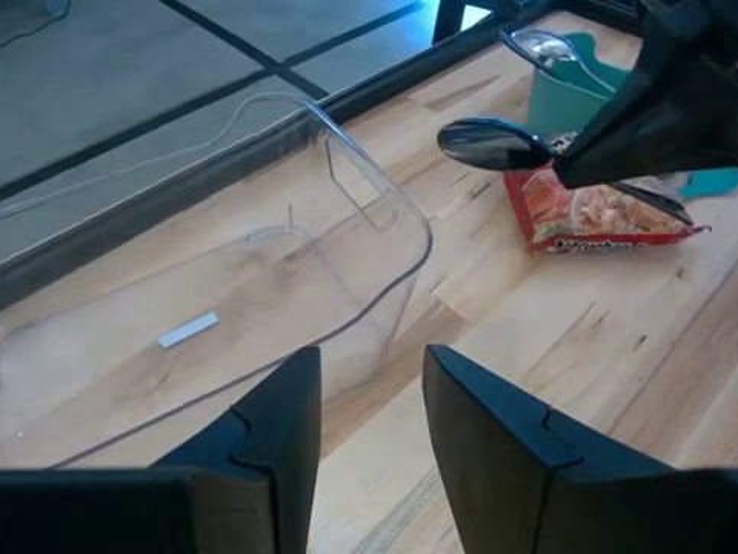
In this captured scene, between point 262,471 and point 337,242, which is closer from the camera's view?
point 262,471

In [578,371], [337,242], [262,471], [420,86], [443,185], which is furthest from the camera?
[420,86]

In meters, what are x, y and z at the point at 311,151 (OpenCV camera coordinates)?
(-0.053, -0.113, 0.448)

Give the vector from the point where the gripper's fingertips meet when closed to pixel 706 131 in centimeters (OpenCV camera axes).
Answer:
(14.5, -8.4, 11.7)

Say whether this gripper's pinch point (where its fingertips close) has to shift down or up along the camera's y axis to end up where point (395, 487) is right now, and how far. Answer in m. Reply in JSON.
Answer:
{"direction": "down", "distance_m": 0.093}

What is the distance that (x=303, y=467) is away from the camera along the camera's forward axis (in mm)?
78

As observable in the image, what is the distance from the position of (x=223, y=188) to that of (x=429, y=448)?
0.27 m

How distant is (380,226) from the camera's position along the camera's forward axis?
392 mm

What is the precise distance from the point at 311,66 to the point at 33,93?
48.97 inches

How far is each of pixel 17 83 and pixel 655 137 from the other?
2.69 m

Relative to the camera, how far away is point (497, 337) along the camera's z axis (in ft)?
1.09

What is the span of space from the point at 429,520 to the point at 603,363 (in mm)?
151

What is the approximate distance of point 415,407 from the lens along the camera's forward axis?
0.978 feet

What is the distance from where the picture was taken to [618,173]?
249mm

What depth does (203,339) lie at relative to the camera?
0.32 m

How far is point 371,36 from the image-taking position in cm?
248.5

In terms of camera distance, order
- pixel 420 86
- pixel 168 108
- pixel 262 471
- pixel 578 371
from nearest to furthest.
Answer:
pixel 262 471, pixel 578 371, pixel 420 86, pixel 168 108

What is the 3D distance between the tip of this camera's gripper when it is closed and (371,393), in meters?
0.20

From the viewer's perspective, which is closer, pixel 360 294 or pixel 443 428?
pixel 443 428

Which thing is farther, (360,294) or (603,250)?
(603,250)

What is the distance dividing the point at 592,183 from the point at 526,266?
0.405 feet

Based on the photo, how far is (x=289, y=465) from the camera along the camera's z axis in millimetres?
66

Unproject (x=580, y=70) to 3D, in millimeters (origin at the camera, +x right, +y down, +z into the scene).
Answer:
(188, -184, 456)

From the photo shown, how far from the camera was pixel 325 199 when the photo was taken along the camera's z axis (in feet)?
1.35

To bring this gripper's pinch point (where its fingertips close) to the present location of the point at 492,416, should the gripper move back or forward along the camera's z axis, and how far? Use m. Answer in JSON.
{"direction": "back", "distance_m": 0.036}

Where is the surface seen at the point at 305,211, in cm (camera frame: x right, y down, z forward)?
(-5.2, -5.3, 40.0)

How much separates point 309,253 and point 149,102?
80.47 inches
